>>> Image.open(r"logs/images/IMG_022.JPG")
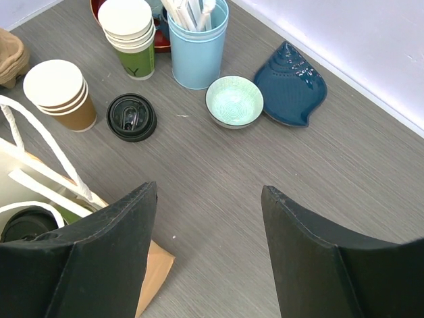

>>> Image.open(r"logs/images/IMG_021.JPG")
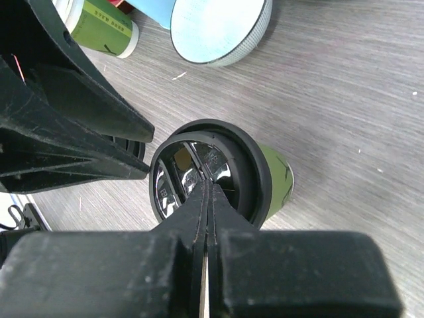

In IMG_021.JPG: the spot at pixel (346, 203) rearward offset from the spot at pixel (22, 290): 19 centimeters
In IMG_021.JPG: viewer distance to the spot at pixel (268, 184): 15 centimeters
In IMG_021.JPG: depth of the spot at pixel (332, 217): 22 centimeters
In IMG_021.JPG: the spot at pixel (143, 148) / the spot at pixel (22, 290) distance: 35 centimeters
